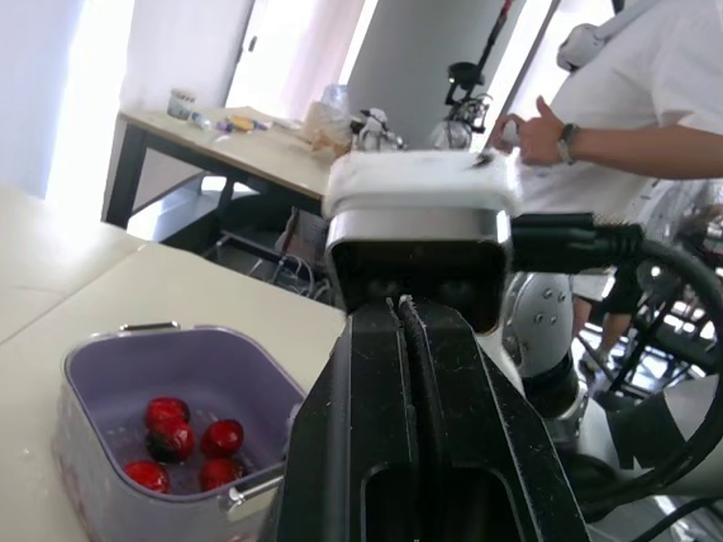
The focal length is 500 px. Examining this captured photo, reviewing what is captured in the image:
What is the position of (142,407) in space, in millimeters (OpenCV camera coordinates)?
(-166, 103, 370)

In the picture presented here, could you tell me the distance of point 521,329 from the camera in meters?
0.26

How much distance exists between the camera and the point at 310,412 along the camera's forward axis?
0.06 meters

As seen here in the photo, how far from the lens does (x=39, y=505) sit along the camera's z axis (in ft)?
0.94

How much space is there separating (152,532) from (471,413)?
264mm

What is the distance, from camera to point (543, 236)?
12.8cm

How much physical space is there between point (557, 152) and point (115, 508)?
859mm

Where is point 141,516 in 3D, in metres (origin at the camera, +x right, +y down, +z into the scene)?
(-0.114, 0.127, 0.251)

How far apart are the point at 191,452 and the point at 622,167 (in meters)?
0.83

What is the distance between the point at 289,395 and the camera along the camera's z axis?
0.37m

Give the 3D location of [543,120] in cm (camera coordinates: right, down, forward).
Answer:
(32.6, -26.8, 89.5)

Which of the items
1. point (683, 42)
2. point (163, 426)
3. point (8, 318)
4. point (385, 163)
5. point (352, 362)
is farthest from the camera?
point (683, 42)

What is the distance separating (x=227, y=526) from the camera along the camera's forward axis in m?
0.29

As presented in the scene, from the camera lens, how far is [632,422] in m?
0.31

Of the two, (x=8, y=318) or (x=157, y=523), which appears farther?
(x=8, y=318)

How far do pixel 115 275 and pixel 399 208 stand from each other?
1.732 feet

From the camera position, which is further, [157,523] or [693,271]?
[157,523]

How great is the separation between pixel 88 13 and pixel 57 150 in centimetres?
32.1

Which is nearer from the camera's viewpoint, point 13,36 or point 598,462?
point 598,462

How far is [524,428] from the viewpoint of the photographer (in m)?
0.06

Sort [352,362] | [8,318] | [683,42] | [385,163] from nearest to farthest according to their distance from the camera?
1. [352,362]
2. [385,163]
3. [8,318]
4. [683,42]

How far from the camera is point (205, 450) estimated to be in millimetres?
350

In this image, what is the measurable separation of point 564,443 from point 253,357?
23.1cm
